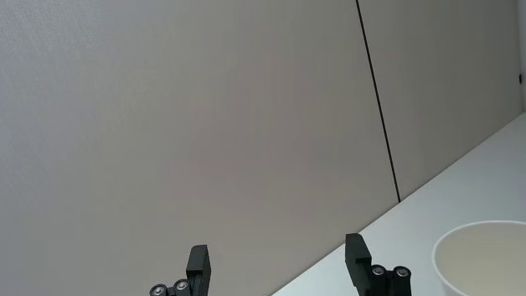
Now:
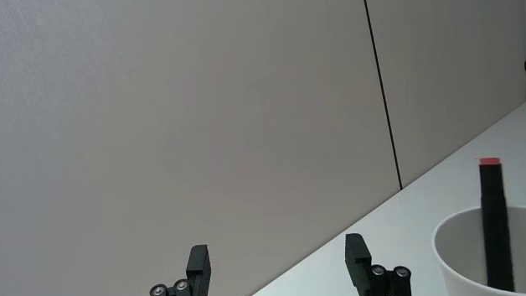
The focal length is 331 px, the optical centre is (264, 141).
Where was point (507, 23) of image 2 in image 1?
[501, 38]
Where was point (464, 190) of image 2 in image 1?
[463, 203]
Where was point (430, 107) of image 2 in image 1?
[428, 120]
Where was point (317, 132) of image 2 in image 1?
[317, 146]
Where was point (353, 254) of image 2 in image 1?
on the gripper
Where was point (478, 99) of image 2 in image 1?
[475, 111]
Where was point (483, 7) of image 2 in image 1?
[478, 22]
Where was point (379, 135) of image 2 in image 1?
[378, 148]
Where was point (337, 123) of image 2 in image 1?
[337, 137]
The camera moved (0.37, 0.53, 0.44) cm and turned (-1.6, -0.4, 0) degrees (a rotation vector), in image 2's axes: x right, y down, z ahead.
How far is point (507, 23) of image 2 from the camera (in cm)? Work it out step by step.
In image 1: (501, 38)
Lens distortion: small
Corrected for the turn = (501, 38) rotated by (1.6, 0.4, 0) degrees = (507, 27)
Shift in y = 27 - 23 = 4 px, too small to triangulate
Estimated depth ~ 60.1 cm
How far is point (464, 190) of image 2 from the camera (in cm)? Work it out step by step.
In image 1: (463, 203)
Lens distortion: small
Corrected for the turn = (463, 203) rotated by (1.6, 0.4, 0) degrees = (465, 194)
Shift in y = 194 - 190 = 4 px, too small to triangulate
Estimated depth ~ 46.9 cm
